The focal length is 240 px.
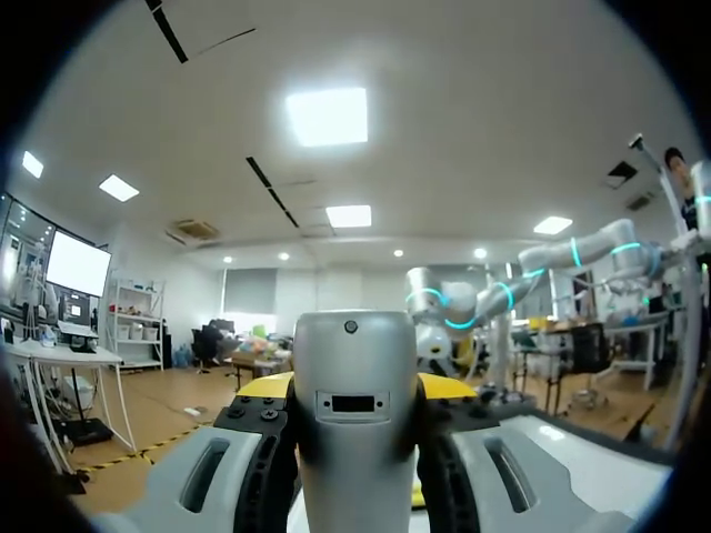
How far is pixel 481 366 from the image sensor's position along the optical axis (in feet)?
12.764

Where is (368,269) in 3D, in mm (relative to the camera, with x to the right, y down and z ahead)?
(170, -127, 5413)

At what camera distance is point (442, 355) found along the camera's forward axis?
49.3 cm

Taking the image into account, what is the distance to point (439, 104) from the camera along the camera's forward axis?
1430 millimetres

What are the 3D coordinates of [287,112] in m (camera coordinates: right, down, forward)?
(-0.589, -1.298, 1.490)

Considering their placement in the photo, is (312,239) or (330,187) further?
(312,239)

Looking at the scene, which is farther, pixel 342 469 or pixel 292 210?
pixel 292 210

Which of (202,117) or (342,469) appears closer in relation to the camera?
(342,469)

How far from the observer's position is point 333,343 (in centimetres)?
8.2

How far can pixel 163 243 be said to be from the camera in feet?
11.865

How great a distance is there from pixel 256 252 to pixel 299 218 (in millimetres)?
1601

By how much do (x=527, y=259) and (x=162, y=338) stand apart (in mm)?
5330

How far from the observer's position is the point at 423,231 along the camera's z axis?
12.833 feet

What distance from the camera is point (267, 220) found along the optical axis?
10.965 ft

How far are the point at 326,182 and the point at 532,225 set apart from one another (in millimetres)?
3662

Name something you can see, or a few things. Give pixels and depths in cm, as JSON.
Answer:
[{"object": "probe", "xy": [356, 434], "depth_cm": 7.4}]

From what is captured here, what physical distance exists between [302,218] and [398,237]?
1680 mm

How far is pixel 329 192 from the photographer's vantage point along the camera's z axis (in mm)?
2730
